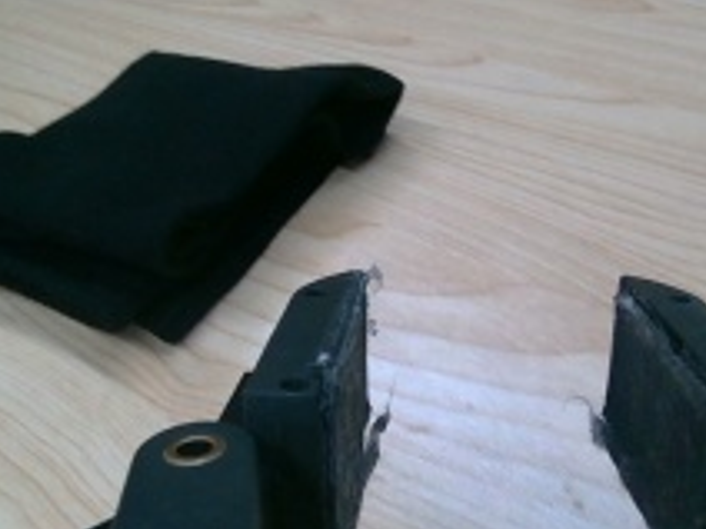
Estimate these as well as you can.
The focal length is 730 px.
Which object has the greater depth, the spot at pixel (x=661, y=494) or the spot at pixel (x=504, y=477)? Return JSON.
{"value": "spot at pixel (x=504, y=477)"}
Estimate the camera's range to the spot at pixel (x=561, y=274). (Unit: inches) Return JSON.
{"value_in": 8.0}
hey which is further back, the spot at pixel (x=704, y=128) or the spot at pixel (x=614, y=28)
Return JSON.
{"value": "spot at pixel (x=614, y=28)"}
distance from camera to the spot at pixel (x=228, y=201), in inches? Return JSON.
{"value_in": 8.1}
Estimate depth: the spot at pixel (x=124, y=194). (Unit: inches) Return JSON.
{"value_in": 8.2}
